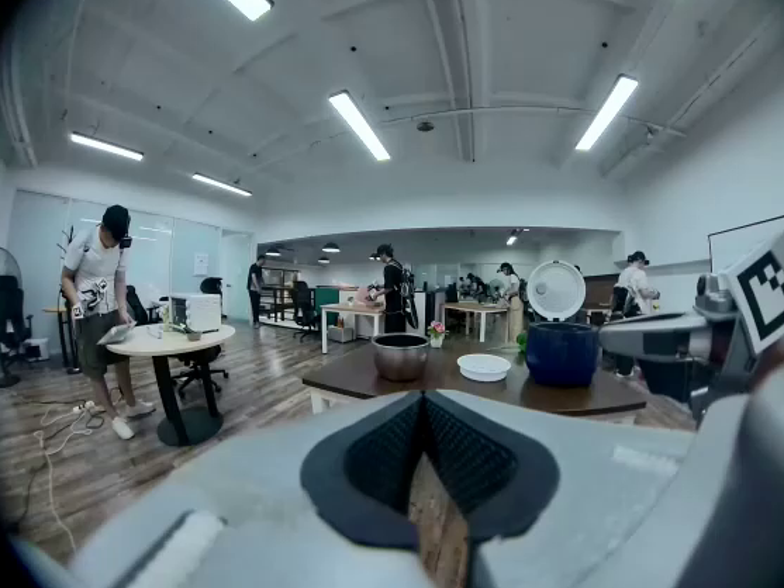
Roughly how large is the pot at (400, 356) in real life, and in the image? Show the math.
Physical size ≈ 18.7 cm
Edge pixels: (375, 357), (427, 357)
Size in pixels = 427 - 375 = 52 px
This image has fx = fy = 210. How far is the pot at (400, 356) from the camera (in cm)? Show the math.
Depth = focal length × physical size / size in pixels = 210 × 18.7 / 52 = 75.5 cm
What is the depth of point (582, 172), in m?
2.898
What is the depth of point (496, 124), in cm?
253.9
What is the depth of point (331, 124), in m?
2.763
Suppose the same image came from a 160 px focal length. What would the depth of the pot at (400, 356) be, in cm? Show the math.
Depth = focal length × physical size / size in pixels = 160 × 18.7 / 52 = 57.5 cm
